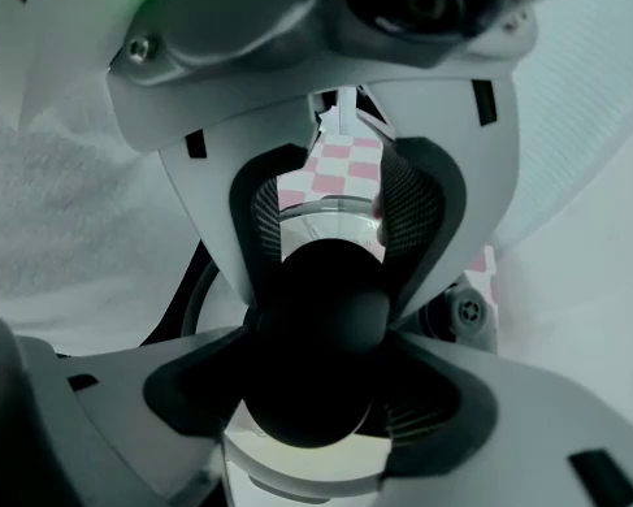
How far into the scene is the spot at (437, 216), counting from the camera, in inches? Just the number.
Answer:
2.7
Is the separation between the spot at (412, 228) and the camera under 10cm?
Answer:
Yes.
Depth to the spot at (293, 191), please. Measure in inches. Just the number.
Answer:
17.9
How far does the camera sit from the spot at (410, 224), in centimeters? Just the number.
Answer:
8.9
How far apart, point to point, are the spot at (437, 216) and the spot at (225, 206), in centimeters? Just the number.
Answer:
7.8
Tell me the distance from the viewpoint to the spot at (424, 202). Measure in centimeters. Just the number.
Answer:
7.5
